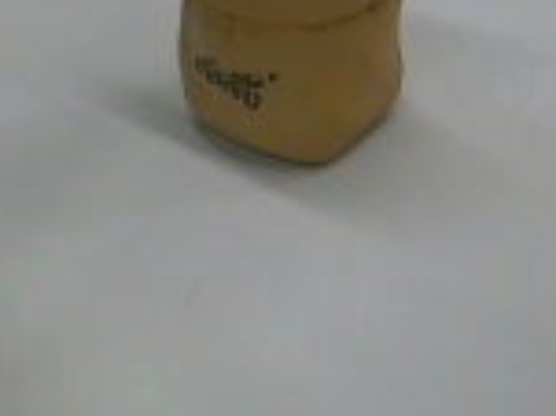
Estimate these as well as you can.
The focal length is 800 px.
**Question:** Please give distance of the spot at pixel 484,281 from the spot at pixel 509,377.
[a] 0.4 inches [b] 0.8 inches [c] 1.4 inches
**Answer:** [c]

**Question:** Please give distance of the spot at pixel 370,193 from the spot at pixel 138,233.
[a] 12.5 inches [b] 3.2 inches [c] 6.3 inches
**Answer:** [b]

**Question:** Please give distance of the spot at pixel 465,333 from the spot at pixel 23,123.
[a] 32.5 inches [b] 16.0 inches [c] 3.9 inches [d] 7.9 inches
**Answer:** [d]

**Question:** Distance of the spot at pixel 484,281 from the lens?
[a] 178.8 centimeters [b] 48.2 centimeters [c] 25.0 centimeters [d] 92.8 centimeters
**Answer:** [c]

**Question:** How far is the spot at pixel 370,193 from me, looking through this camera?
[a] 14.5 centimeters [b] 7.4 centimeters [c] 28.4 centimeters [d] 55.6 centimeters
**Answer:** [c]

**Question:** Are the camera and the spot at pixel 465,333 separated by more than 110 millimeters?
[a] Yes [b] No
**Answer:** [a]

